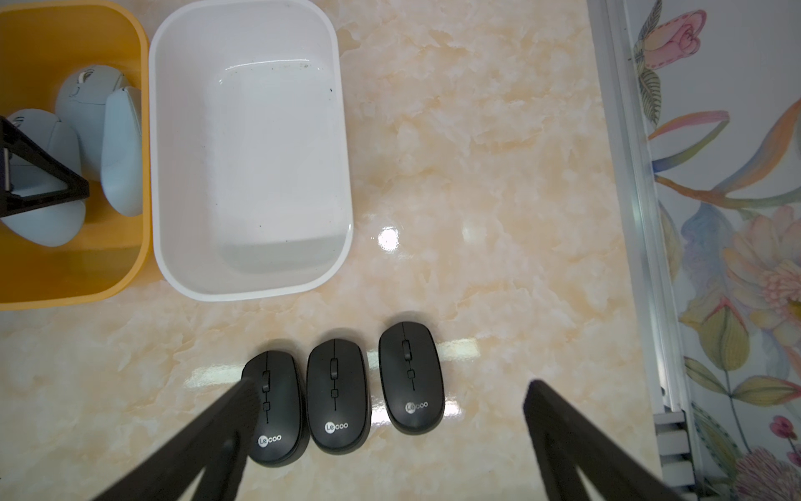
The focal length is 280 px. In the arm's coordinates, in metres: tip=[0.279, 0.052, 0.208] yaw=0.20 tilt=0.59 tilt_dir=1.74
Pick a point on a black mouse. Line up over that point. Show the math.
Black mouse: pixel (279, 439)
Where the gripper would land: (388, 319)
Offset right in the picture ≈ -0.097 m
Offset up in the picture ≈ -0.095 m
Picture right, in the arm's axes = (cos(yaw), sin(yaw)) = (cos(0.20), sin(0.20)) = (0.980, 0.199)
Picture up, in the arm's axes = (-sin(yaw), cos(yaw)) = (-0.199, 0.980)
Move = offset right · picture right + offset up · picture up = -0.097 · (0.980, 0.199) + (-0.095) · (-0.199, 0.980) = (-0.076, -0.112) m
Goal = tip + move = (0.279, 0.052) + (-0.076, -0.112) = (0.203, -0.060) m
Distance to move = √((-0.076)² + (-0.112)²) = 0.135 m
Lined up to begin with (within 0.02 m)? 0.135 ≥ 0.02, so no
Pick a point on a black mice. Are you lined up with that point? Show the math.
Black mice: pixel (410, 369)
Where the gripper would land: (388, 319)
Offset right in the picture ≈ 0.020 m
Offset up in the picture ≈ -0.040 m
Picture right, in the arm's axes = (cos(yaw), sin(yaw)) = (cos(0.20), sin(0.20)) = (0.980, 0.199)
Picture up, in the arm's axes = (-sin(yaw), cos(yaw)) = (-0.199, 0.980)
Move = offset right · picture right + offset up · picture up = 0.020 · (0.980, 0.199) + (-0.040) · (-0.199, 0.980) = (0.028, -0.035) m
Goal = tip + move = (0.279, 0.052) + (0.028, -0.035) = (0.307, 0.017) m
Distance to move = √(0.028² + (-0.035)²) = 0.045 m
Lined up (within 0.02 m)? 0.045 ≥ 0.02, so no
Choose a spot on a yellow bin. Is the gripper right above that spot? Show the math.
Yellow bin: pixel (81, 279)
Where the gripper would land: (388, 319)
Offset right in the picture ≈ -0.311 m
Offset up in the picture ≈ 0.036 m
Picture right, in the arm's axes = (cos(yaw), sin(yaw)) = (cos(0.20), sin(0.20)) = (0.980, 0.199)
Picture up, in the arm's axes = (-sin(yaw), cos(yaw)) = (-0.199, 0.980)
Move = offset right · picture right + offset up · picture up = -0.311 · (0.980, 0.199) + 0.036 · (-0.199, 0.980) = (-0.312, -0.027) m
Goal = tip + move = (0.279, 0.052) + (-0.312, -0.027) = (-0.033, 0.025) m
Distance to move = √((-0.312)² + (-0.027)²) = 0.313 m
Lined up (within 0.02 m)? 0.313 ≥ 0.02, so no
